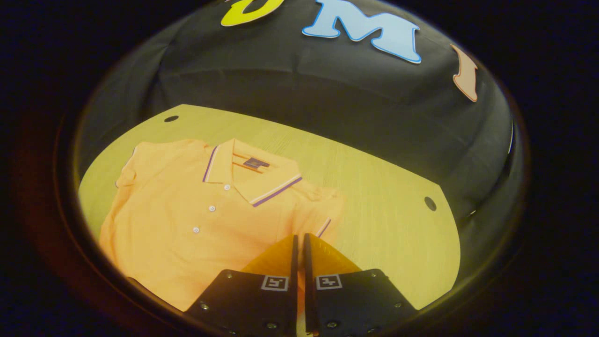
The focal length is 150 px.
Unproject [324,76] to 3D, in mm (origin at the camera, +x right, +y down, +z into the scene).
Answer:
(68, -302, 331)

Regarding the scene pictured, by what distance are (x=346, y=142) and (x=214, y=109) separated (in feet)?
1.545

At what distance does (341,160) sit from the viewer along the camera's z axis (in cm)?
32.9

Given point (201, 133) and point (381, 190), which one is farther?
point (201, 133)

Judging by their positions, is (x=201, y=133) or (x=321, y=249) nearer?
(x=321, y=249)

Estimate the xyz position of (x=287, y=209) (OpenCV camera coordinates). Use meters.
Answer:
(-0.018, 0.058, 0.197)

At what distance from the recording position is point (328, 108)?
1.269 feet

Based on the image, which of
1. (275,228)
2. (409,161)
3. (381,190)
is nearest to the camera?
(275,228)

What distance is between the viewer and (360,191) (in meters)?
0.264

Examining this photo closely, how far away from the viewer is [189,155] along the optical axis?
0.719 feet

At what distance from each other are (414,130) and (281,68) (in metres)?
0.452

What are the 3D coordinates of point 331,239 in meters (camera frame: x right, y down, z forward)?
(0.038, 0.093, 0.163)

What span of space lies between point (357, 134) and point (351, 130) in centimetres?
2.2

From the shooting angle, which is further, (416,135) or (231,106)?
(231,106)

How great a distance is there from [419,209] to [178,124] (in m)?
0.694

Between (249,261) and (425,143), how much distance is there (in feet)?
1.818

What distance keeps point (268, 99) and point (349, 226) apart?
0.441m

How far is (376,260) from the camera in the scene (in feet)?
0.523

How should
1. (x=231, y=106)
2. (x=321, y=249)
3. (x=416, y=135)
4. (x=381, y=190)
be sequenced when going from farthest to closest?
(x=231, y=106) → (x=416, y=135) → (x=381, y=190) → (x=321, y=249)

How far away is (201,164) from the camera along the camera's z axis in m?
0.219

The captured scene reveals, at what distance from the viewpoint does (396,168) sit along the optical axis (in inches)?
14.23

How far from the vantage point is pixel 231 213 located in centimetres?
17.6

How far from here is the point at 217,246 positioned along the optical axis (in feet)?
0.448
